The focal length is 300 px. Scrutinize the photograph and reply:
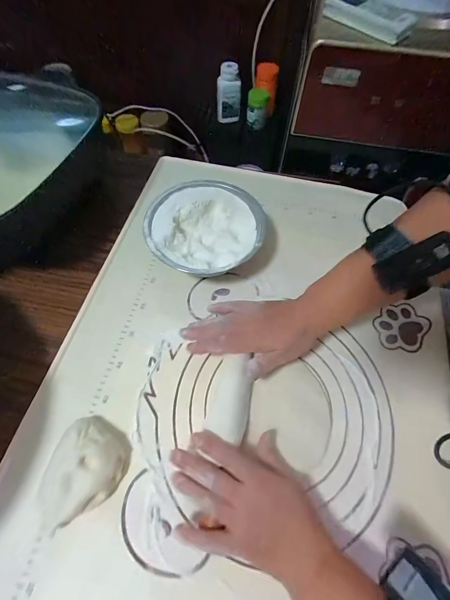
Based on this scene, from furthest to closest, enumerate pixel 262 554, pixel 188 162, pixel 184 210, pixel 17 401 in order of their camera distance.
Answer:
pixel 188 162 > pixel 184 210 > pixel 17 401 > pixel 262 554

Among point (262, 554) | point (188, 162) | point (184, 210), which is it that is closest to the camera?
point (262, 554)

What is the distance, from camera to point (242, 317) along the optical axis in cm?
36.9

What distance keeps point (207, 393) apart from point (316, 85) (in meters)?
0.485

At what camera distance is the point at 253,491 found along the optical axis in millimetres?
287

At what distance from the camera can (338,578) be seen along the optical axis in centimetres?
25.0

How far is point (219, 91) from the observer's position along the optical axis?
2.224 ft

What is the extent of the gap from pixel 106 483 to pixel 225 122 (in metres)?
0.794

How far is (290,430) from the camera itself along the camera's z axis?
351 mm

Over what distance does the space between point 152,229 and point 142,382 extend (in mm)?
208

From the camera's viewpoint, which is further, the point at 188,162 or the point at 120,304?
the point at 188,162

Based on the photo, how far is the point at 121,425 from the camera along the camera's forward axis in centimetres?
34.9

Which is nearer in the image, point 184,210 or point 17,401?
point 17,401

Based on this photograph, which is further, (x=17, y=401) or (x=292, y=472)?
(x=17, y=401)

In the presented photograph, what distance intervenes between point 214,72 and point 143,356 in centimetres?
67.5

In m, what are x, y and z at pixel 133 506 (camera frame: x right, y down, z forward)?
(-0.095, 0.217, 0.311)

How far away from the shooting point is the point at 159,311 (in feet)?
1.392

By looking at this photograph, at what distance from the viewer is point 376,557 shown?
0.979 ft

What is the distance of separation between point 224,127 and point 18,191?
537 millimetres

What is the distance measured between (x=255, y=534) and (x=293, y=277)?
31.6 centimetres

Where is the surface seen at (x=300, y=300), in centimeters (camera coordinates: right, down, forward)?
(9.2, 0.1, 36.4)

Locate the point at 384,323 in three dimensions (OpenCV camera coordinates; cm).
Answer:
(22.1, 3.2, 41.2)

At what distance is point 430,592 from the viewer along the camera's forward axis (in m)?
0.209
